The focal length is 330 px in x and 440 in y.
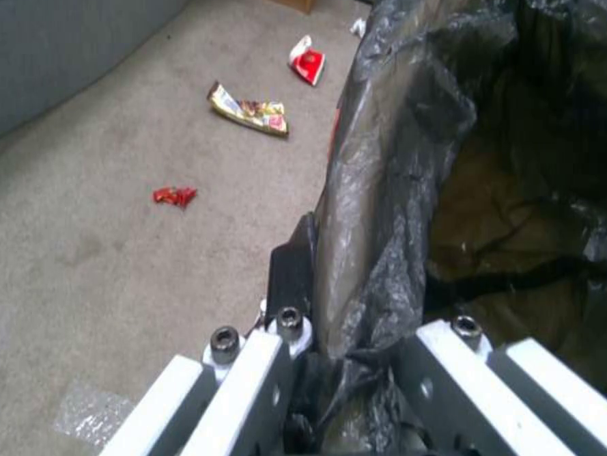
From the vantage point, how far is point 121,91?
74.3 cm

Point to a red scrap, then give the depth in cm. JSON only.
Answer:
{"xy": [175, 195], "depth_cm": 60.7}

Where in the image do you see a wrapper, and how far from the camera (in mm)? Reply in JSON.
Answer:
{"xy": [248, 110], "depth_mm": 797}

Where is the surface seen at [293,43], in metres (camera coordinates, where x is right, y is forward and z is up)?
(-0.033, 1.095, 0.451)

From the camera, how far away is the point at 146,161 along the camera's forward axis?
636 mm

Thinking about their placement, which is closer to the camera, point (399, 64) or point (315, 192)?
point (399, 64)

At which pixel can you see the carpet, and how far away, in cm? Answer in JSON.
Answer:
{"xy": [69, 265], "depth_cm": 46.3}

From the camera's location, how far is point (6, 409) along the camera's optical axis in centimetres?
35.4

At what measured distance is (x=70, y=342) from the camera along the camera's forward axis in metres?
0.406

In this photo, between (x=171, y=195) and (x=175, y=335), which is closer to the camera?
(x=175, y=335)

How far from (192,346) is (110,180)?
0.981ft

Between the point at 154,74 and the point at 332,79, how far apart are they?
1.615ft

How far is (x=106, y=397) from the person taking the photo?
0.382m

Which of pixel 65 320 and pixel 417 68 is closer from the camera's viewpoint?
pixel 417 68

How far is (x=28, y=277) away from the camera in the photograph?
0.438 metres

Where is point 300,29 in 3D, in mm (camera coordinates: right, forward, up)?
(-11, 1173, 521)

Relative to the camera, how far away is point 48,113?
64.2cm

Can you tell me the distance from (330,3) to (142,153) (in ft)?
3.402

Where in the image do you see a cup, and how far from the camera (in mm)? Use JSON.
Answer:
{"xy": [308, 61], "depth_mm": 992}

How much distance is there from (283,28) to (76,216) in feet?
2.794

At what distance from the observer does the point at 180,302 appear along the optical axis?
47.4cm
